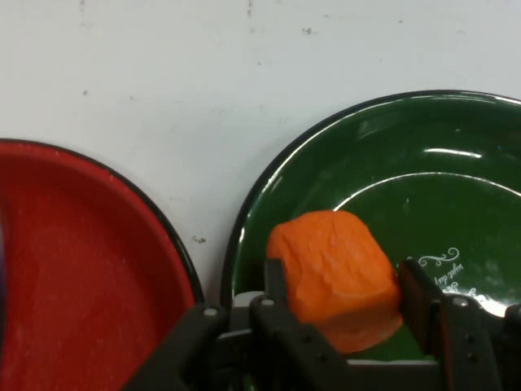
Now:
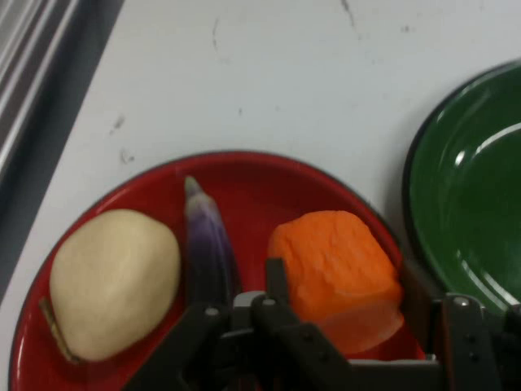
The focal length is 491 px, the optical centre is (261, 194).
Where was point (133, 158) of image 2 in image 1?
out of view
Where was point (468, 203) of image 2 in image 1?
hidden
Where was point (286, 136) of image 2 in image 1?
[131, 136]
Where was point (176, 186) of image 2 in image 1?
out of view
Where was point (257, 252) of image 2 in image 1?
[45, 281]
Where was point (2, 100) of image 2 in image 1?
out of view
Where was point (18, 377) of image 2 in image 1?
out of view
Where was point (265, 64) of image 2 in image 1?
[133, 41]
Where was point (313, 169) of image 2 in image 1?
[128, 188]
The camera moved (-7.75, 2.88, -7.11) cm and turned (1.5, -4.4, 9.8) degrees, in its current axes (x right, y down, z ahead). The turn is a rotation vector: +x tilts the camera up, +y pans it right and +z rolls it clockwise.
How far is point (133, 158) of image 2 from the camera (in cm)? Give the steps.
Match in image 1: out of view, so can't triangulate
Depth ≈ 38.7 cm
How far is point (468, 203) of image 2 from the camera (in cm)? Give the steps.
Match in image 1: hidden, so can't triangulate
Depth ≈ 31.5 cm
